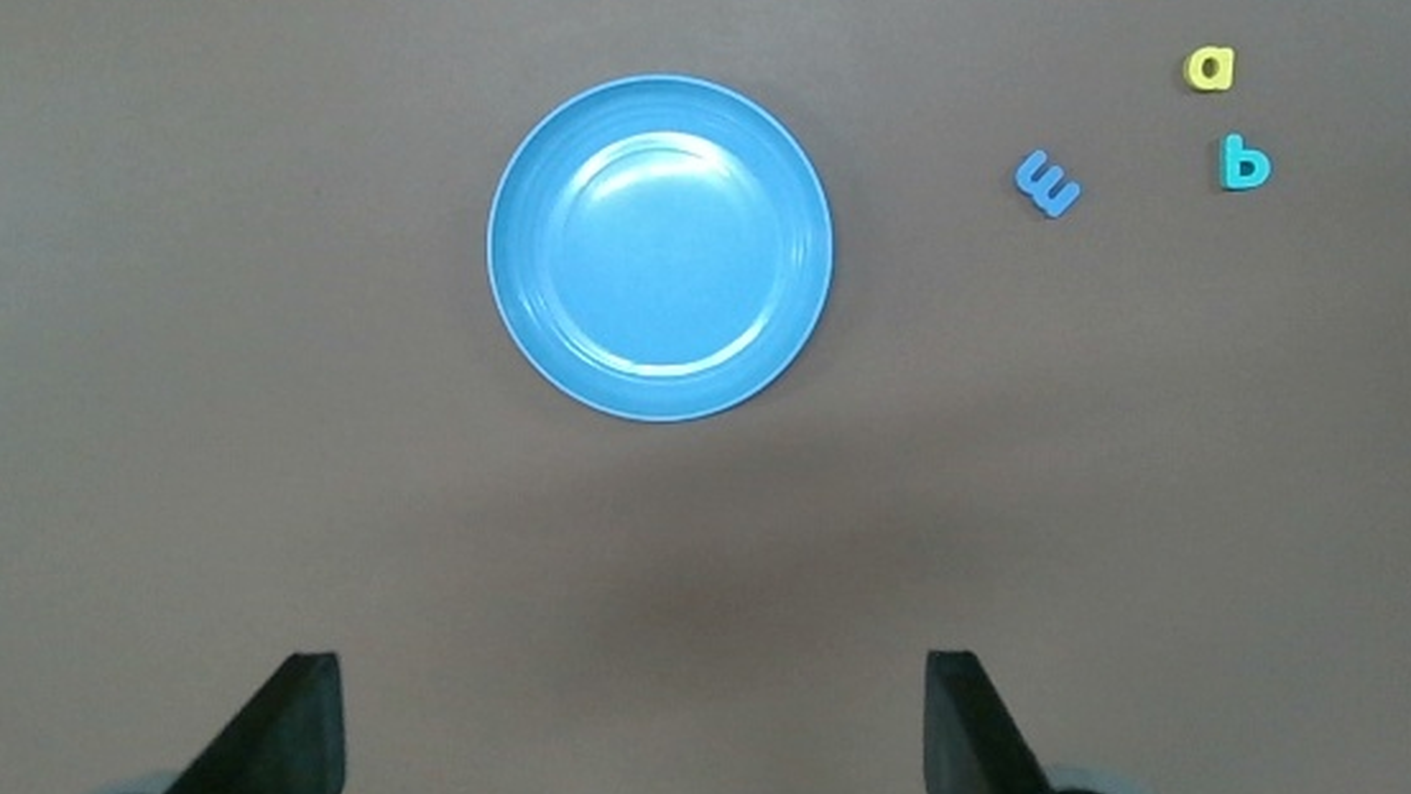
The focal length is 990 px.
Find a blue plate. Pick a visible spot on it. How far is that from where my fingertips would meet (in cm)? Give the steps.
Where the fingertips would meet: pixel (637, 673), depth ≈ 16.4 cm
Blue plate: pixel (659, 231), depth ≈ 58.2 cm
Ahead = object depth - fingertip depth = 58.2 - 16.4 = 41.8 cm
Right of the fingertips ≈ -1.3 cm
Down from the fingertips ≈ -10.2 cm
Total distance = √(ahead² + right² + down²) = √(41.8² + (-1.3)² + (-10.2)²) = 43.0 cm
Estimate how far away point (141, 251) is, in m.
0.599
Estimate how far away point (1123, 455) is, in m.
0.593
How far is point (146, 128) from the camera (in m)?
0.592
